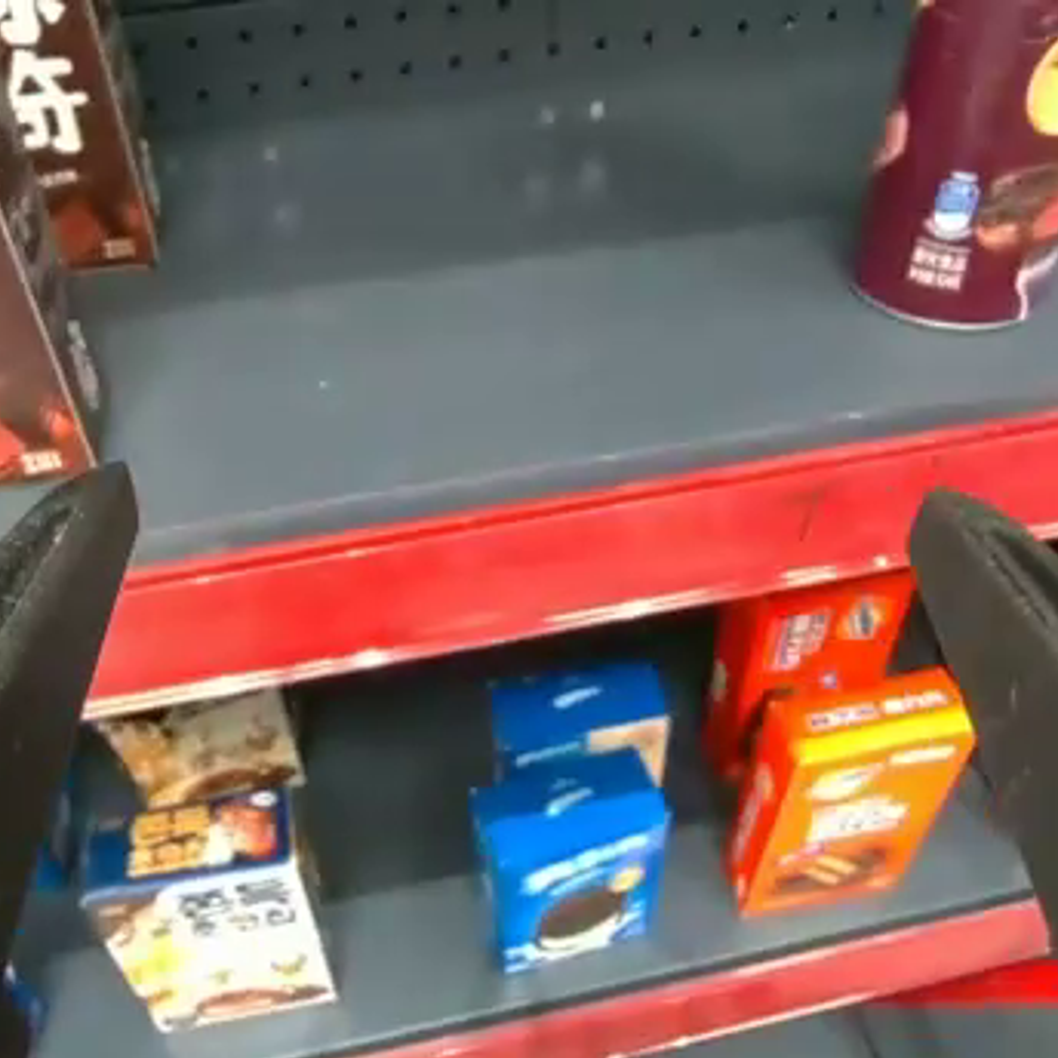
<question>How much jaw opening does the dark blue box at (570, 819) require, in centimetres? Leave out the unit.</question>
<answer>9.8</answer>
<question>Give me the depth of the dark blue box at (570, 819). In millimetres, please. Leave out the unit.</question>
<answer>534</answer>
